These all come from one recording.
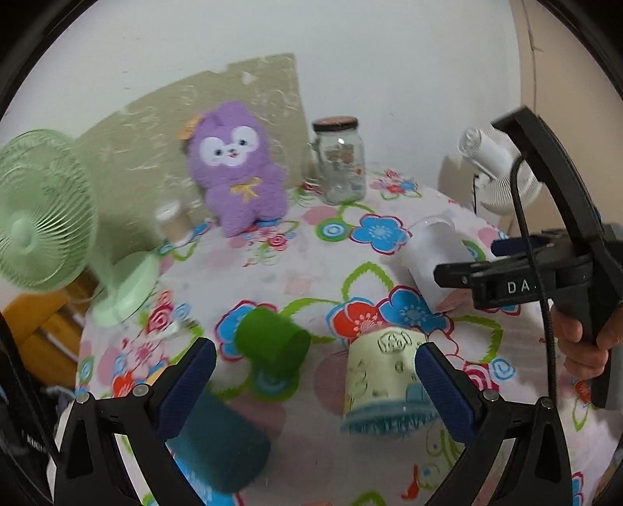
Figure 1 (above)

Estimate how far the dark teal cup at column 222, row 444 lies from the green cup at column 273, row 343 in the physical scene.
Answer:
Approx. 9 centimeters.
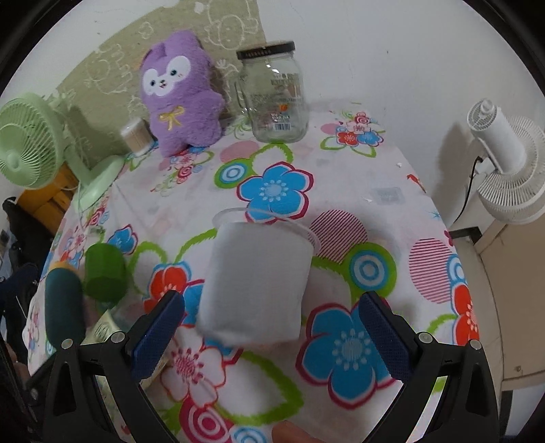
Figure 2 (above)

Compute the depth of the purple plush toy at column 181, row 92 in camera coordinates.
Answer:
Approx. 24 centimeters.
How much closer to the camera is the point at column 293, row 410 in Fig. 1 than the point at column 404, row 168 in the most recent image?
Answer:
4 centimeters.
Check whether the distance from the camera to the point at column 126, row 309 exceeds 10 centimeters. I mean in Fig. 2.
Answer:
Yes.
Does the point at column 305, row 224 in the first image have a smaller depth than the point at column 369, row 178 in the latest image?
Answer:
No.
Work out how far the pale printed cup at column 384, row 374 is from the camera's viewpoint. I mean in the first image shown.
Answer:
Approx. 13 centimeters.
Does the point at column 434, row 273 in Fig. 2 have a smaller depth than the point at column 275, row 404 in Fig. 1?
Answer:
Yes.
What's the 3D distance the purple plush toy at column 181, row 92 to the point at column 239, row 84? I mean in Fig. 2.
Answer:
Approx. 9 centimeters.
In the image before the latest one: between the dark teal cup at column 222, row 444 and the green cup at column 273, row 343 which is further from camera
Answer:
The green cup.
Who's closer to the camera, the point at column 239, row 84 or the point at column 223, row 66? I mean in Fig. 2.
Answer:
The point at column 239, row 84.
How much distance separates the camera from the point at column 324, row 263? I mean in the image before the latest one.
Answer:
Approx. 30 centimeters.
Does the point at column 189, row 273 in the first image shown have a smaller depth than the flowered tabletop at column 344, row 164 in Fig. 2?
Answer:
No.
